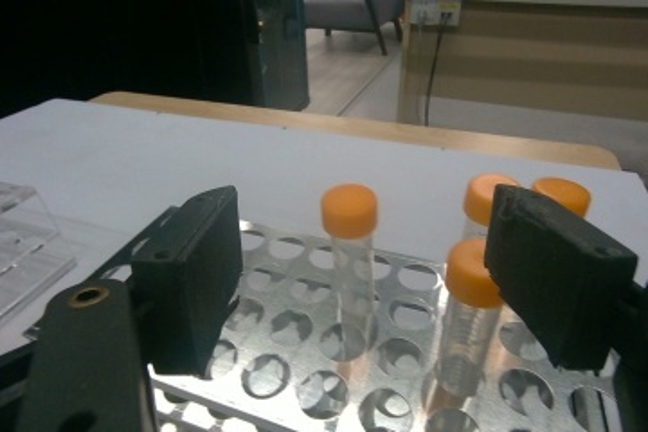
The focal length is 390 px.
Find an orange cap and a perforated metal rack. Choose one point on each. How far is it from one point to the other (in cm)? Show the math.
Orange cap: pixel (348, 202), depth ≈ 14.1 cm
Perforated metal rack: pixel (290, 380), depth ≈ 14.7 cm
Gap across the image ≈ 7.0 cm
Depth gap = 14.7 - 14.1 = 0.6 cm
Total distance = √(gap across the image² + depth gap²) = √(7.0² + 0.6²) = 7.0 cm
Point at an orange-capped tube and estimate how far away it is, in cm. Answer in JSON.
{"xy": [567, 193], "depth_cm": 14.5}
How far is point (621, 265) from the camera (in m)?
0.067
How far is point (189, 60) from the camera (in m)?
1.435
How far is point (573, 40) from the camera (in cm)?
130.1
